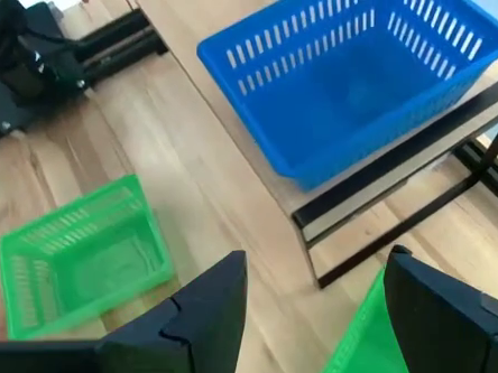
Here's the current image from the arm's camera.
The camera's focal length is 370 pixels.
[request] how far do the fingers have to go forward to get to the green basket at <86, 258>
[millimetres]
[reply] 260 millimetres in the pointing direction.
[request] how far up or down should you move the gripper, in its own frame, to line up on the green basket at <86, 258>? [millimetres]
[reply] The gripper should go 144 millimetres down.
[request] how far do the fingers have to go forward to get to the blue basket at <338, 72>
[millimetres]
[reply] 201 millimetres in the pointing direction.
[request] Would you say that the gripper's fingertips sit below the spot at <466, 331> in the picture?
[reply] No.
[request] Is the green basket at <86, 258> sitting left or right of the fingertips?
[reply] From what I can see, left.
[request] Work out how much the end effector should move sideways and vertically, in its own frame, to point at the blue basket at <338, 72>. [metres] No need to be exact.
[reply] Shift 0.03 metres right and 0.05 metres up.
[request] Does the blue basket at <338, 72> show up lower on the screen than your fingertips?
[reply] No.
